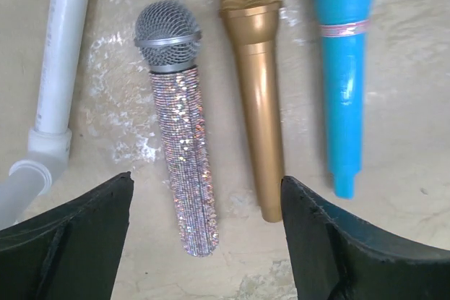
**Question:** Rejecting the object shown higher in the frame, which of the silver sequin microphone at 180,148 or the blue microphone at 344,75 would be chosen?
**Answer:** the silver sequin microphone

**Question:** If you stood facing the lens, would the silver sequin microphone at 180,148 be on your right compared to the gold microphone at 259,97?
**Answer:** yes

**Question:** Suppose a robot labels objects in order along a horizontal pass, and the gold microphone at 259,97 gets a later label than the silver sequin microphone at 180,148. Did it start at the right or left?
**Answer:** left

**Question:** With y measured downward from the top of the image, whose center has the higher y number, the gold microphone at 259,97 or the silver sequin microphone at 180,148?
**Answer:** the silver sequin microphone

